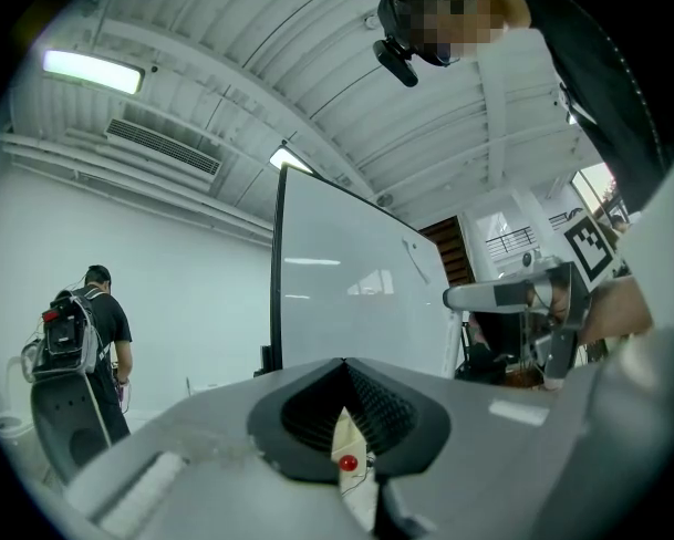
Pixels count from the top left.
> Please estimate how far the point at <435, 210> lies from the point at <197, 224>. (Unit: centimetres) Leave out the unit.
335.3
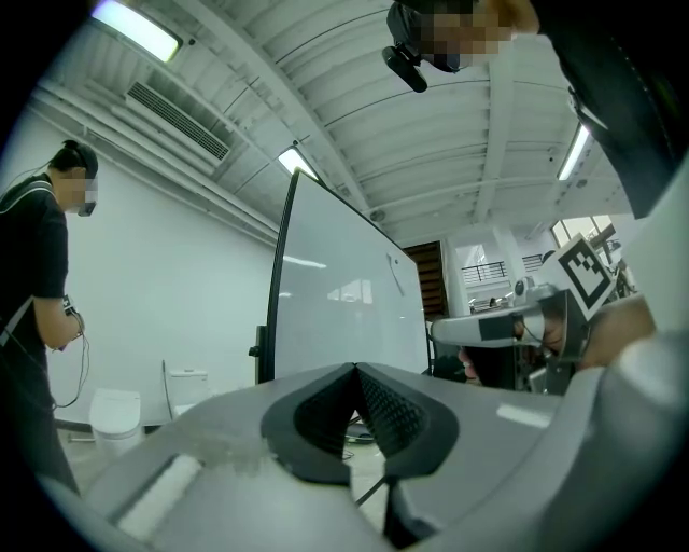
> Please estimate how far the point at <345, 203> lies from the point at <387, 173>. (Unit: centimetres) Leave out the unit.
143.9
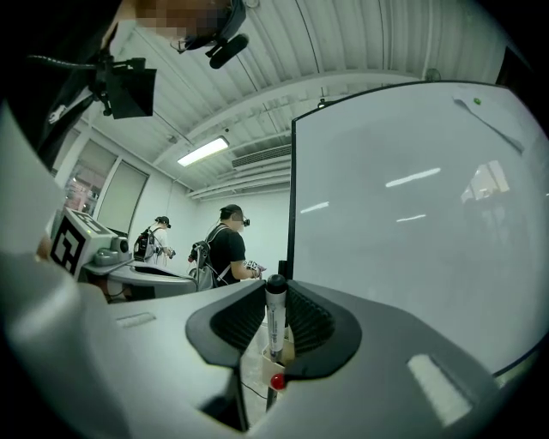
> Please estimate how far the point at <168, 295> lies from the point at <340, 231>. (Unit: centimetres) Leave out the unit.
31.3
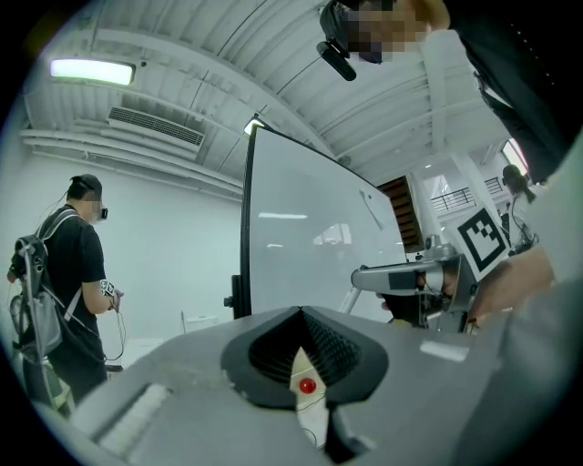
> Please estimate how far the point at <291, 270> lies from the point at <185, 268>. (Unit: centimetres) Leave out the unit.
200.6
